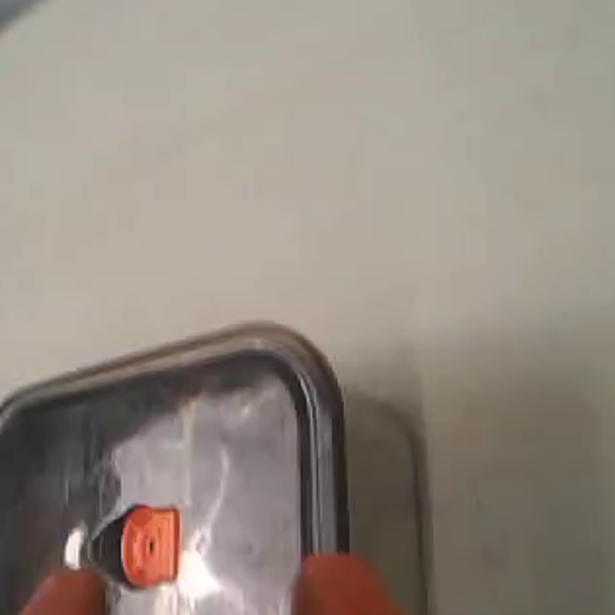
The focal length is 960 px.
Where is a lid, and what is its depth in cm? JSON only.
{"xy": [164, 535], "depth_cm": 36.3}
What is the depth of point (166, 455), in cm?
37.2
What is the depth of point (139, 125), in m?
0.588
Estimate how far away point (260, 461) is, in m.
0.336
